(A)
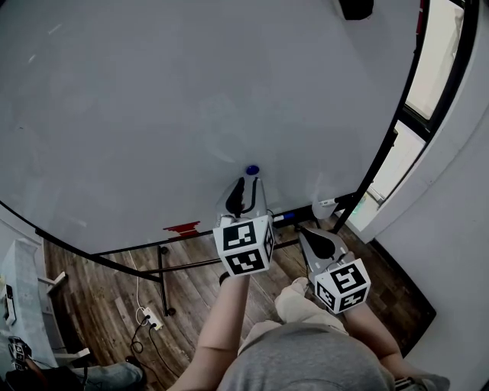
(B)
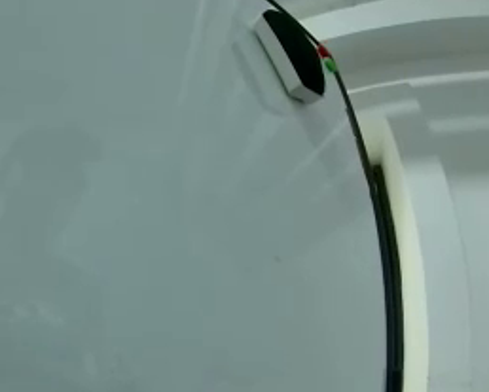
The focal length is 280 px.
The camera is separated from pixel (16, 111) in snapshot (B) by 11.3 centimeters.
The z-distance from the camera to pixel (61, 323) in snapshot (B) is 9.1 centimeters.
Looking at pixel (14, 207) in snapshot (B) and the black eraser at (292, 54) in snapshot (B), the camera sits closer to pixel (14, 207) in snapshot (B).
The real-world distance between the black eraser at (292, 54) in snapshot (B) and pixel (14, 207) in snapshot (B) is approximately 33.8 centimeters.
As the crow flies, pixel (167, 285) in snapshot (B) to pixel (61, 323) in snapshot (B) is 5.9 centimeters.
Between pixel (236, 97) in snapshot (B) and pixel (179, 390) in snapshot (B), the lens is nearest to pixel (179, 390) in snapshot (B).
